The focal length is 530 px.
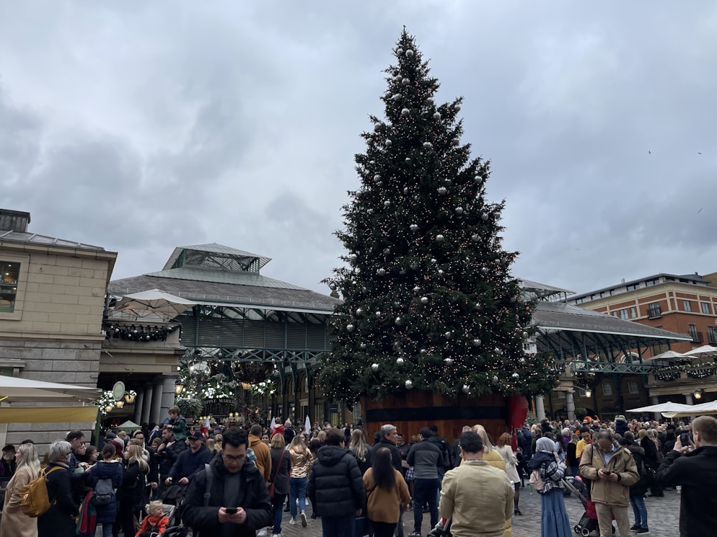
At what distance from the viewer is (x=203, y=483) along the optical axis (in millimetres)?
4130

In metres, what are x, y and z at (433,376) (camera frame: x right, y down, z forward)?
(1.94, 2.78, 13.53)

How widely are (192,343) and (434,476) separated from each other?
2292 cm

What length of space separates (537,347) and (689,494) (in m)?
44.3

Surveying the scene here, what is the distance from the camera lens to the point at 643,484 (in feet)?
31.1

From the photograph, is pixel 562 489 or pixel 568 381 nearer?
pixel 562 489

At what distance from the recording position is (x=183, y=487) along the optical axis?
8.06 m

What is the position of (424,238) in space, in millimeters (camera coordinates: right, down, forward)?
(1886, -846, 15062)

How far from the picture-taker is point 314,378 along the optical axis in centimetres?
3888

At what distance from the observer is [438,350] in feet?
45.3

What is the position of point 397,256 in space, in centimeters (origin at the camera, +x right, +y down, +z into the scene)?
(115, -36, 1537)

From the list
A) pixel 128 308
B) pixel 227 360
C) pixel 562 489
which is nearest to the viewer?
pixel 562 489

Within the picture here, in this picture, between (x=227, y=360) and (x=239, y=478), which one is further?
(x=227, y=360)

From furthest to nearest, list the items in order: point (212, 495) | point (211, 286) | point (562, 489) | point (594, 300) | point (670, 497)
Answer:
point (594, 300) > point (211, 286) > point (670, 497) > point (562, 489) > point (212, 495)

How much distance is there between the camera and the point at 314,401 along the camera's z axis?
1569 inches

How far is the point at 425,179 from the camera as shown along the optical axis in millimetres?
15295

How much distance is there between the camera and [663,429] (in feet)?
56.3

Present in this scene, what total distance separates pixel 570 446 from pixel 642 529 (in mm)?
1862

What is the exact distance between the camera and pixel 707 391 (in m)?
41.8

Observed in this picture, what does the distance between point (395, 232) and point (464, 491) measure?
10951mm

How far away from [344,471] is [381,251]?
9.57 m

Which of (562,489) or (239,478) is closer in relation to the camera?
(239,478)

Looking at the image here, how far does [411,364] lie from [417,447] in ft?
16.3
